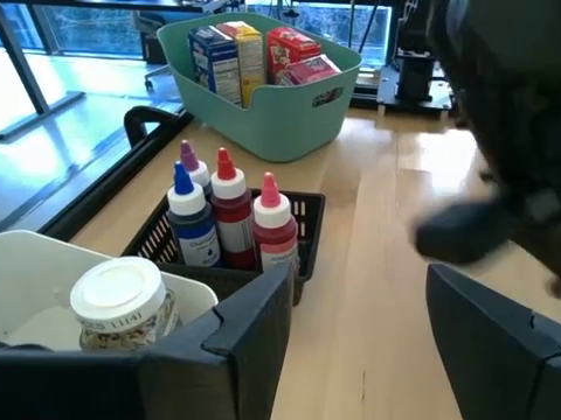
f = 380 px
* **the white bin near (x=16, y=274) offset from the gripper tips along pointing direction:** 15.8 centimetres
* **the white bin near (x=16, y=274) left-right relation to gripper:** left
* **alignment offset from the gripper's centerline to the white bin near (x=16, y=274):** left by 24.7 centimetres; down by 8.7 centimetres
